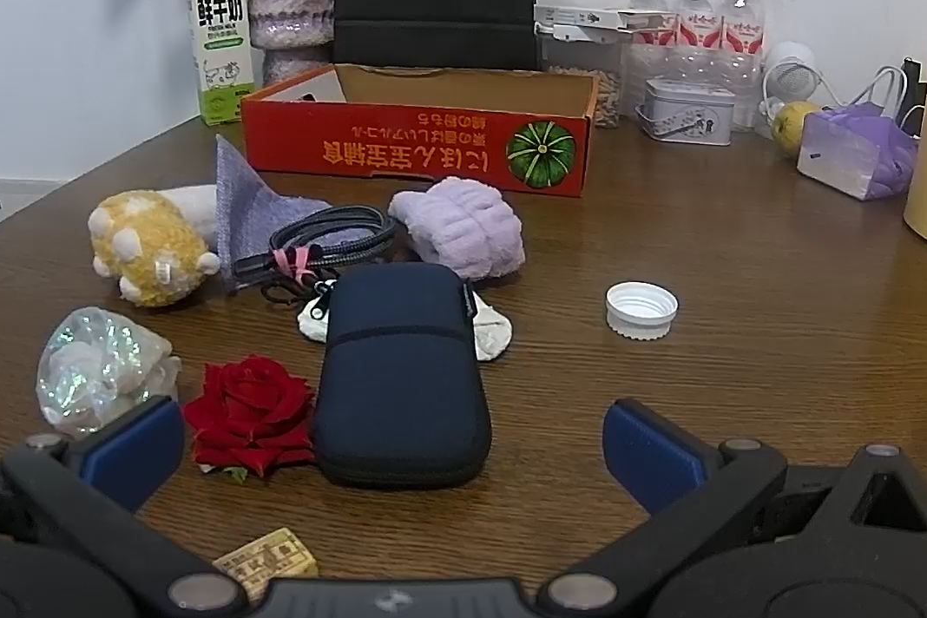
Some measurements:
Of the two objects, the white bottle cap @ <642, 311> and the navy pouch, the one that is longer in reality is the navy pouch.
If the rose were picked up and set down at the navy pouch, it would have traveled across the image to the right.
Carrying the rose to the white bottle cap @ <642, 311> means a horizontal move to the right in the frame.
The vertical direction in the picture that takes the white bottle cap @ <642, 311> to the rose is down.
